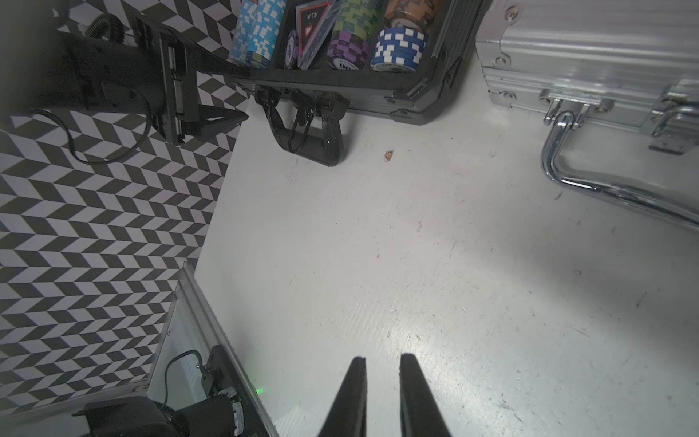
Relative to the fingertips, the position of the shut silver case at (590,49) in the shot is higher.
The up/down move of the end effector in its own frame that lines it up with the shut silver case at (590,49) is 10.4 centimeters up.
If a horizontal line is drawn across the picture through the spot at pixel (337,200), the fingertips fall below it.
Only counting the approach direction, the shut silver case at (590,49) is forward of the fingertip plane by 7.2 centimeters.
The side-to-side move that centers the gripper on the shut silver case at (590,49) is 10.1 centimeters right.
